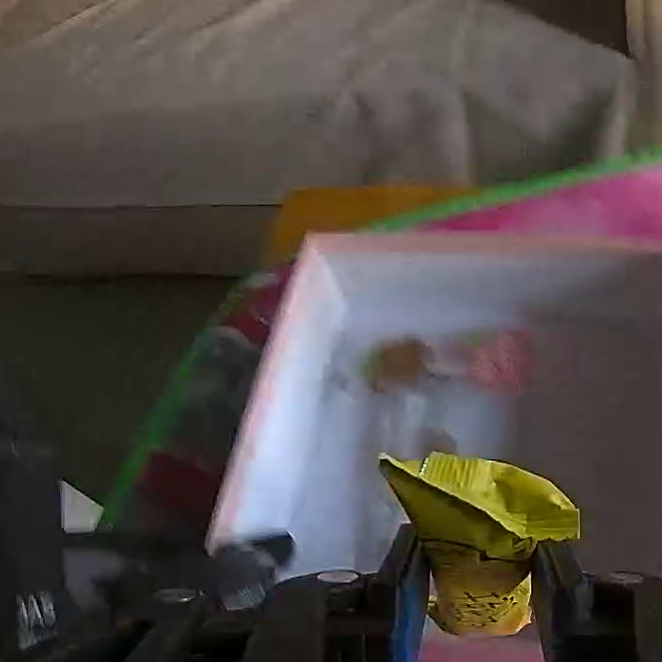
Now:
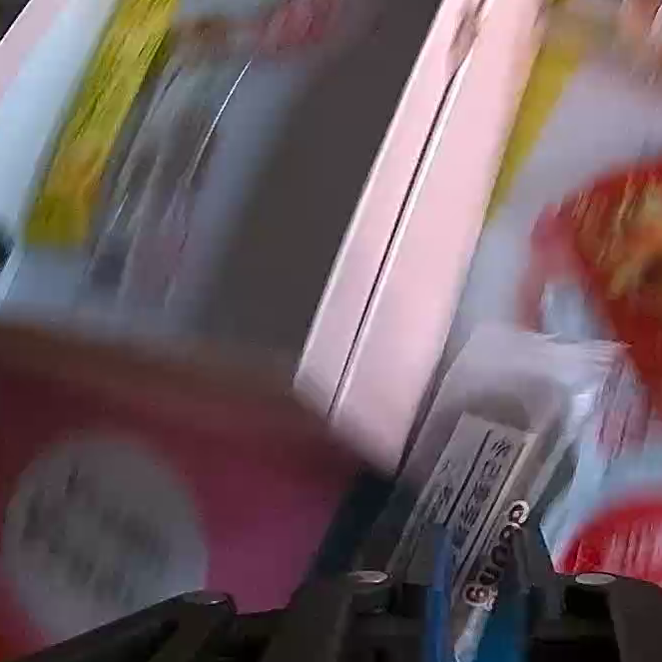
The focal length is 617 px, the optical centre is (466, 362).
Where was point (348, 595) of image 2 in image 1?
on the gripper
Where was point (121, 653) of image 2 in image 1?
on the gripper
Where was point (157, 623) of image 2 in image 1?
on the gripper
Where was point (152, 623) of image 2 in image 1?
on the gripper
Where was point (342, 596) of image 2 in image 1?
on the gripper
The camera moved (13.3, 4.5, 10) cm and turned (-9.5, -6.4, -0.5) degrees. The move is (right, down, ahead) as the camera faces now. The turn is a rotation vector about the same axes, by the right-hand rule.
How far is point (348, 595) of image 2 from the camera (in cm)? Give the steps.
Same point in image 1: it moves with the camera, so can't triangulate
Depth: about 8.8 cm
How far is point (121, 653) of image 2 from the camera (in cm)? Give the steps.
Same point in image 1: it moves with the camera, so can't triangulate
Depth: about 6.5 cm
